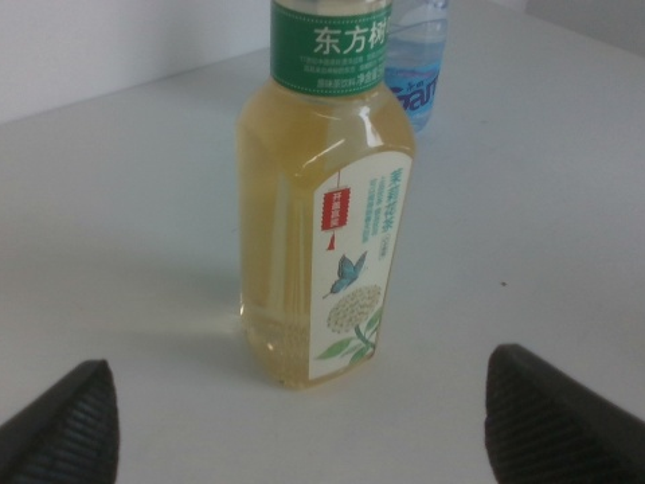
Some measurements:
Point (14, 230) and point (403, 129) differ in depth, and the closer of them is point (403, 129).
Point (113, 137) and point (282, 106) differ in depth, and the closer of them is point (282, 106).
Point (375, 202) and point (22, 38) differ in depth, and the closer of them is point (375, 202).
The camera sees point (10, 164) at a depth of 0.427 meters.
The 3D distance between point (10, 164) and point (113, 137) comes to 0.076 meters.
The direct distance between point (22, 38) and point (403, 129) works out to 0.366 meters.
